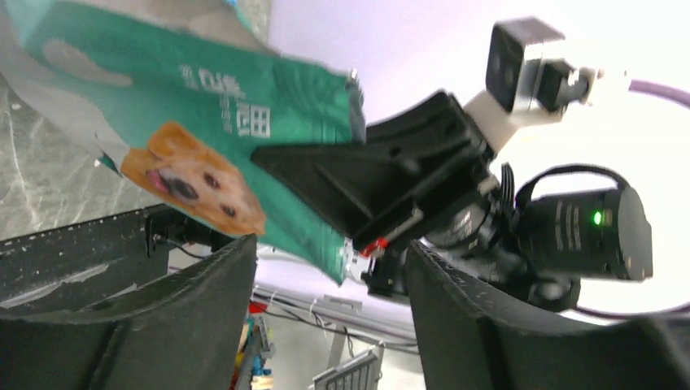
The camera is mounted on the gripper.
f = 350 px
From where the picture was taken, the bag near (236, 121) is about 191 millimeters away.
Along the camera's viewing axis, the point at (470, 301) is 79 millimeters out.
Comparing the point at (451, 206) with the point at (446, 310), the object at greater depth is the point at (451, 206).
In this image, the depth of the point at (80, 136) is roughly 255 millimeters.
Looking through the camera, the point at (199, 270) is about 98 millimeters away.
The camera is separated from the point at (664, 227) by 720 millimeters.
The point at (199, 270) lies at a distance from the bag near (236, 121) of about 113 millimeters.
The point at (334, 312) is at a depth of 883 millimeters.
